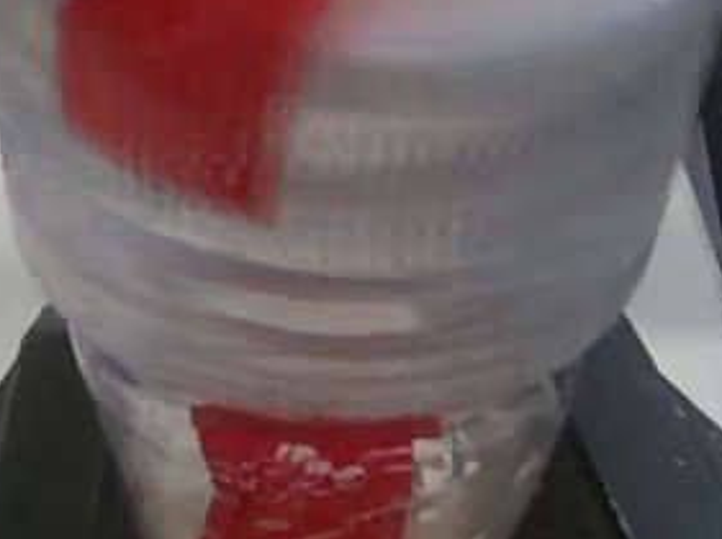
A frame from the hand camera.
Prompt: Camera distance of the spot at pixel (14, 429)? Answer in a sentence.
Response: Along the camera's viewing axis, the spot at pixel (14, 429) is 6.3 centimeters out.

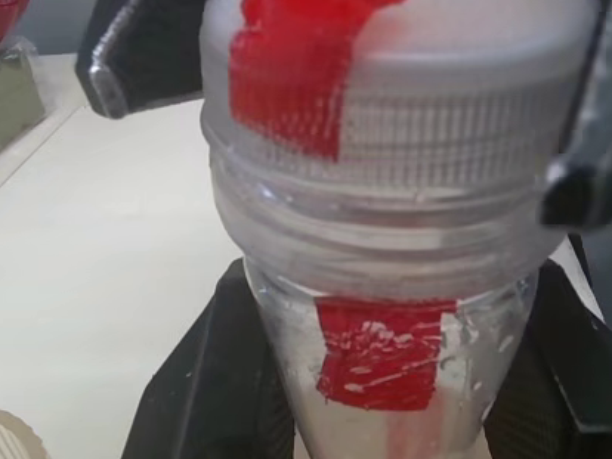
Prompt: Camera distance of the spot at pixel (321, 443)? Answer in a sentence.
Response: Along the camera's viewing axis, the spot at pixel (321, 443) is 6.9 centimeters out.

